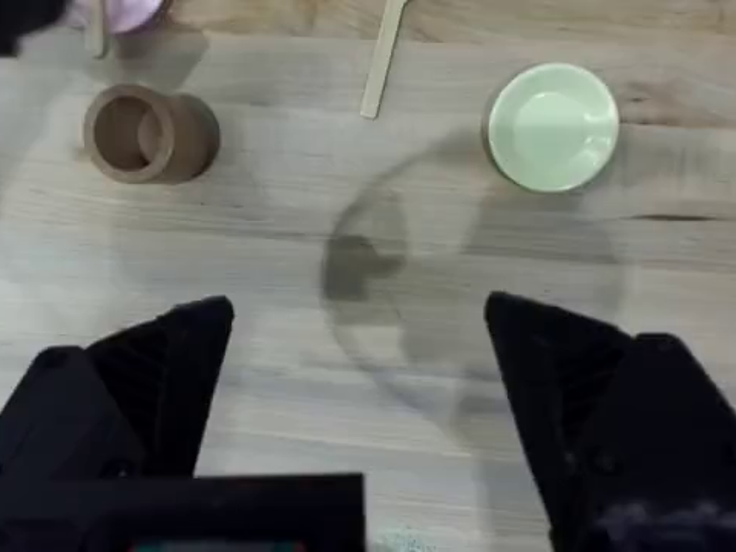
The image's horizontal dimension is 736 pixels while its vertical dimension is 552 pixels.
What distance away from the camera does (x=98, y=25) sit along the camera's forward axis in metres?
0.359

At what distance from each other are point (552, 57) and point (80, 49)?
1.042 feet

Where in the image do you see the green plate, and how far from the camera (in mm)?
(554, 126), 359 mm

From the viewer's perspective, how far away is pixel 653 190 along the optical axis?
1.200 feet

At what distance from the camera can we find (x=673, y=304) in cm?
37.6

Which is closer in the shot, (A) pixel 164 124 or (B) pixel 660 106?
(A) pixel 164 124

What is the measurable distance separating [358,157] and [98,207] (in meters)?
0.190

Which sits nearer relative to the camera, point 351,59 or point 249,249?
point 351,59

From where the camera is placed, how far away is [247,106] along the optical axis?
37.8cm

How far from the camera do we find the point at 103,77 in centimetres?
38.2

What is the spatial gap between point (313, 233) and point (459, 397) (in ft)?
0.506

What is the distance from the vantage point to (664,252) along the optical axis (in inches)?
14.62

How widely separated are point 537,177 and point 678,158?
0.090 m

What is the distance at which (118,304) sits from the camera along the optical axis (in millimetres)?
407

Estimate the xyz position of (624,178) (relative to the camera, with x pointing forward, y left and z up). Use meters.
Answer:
(0.366, -0.166, 0.063)

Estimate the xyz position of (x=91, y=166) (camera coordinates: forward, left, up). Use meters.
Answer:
(0.393, 0.197, 0.078)

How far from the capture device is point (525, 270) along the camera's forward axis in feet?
1.248
